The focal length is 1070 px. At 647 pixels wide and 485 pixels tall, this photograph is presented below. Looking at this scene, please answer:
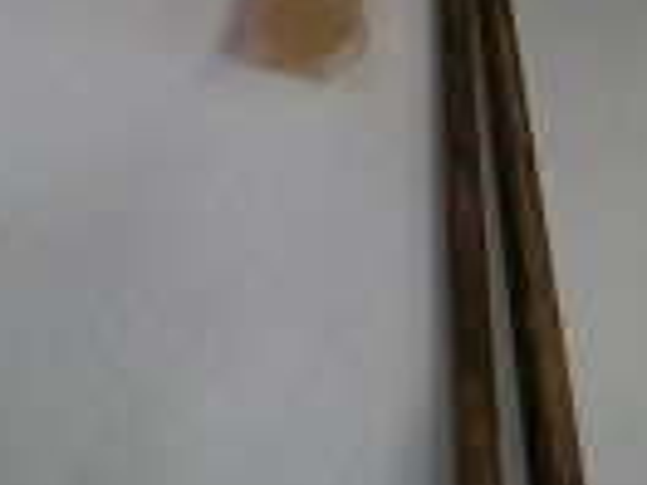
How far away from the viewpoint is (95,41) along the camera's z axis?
0.601ft

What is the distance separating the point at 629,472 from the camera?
15.8 cm

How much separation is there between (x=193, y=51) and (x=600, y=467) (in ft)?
0.31

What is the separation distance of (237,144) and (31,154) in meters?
0.03

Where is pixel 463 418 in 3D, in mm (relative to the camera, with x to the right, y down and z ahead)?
(19, 24, 151)

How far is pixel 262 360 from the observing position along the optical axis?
0.15 meters

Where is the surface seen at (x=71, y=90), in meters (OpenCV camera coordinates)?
(-0.043, -0.026, 0.175)

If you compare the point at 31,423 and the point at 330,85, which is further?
the point at 330,85

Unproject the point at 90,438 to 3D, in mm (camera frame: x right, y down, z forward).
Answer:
(-31, 26, 141)

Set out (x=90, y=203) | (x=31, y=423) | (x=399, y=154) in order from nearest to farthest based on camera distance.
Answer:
(x=31, y=423) → (x=90, y=203) → (x=399, y=154)

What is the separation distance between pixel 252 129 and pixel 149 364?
49 mm

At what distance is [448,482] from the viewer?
15.0 cm

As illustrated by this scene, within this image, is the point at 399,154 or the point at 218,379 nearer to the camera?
the point at 218,379

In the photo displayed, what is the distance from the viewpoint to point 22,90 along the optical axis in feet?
0.57

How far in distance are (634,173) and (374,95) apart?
4.8 centimetres

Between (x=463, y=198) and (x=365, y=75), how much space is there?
33mm

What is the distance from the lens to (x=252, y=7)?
0.18 m

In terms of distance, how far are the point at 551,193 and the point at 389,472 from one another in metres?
0.06

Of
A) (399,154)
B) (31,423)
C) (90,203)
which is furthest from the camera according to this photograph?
(399,154)

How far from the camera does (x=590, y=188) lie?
0.19m

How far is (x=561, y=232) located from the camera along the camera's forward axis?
7.15 inches

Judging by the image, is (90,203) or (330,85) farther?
(330,85)

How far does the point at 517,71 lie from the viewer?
19.5 cm
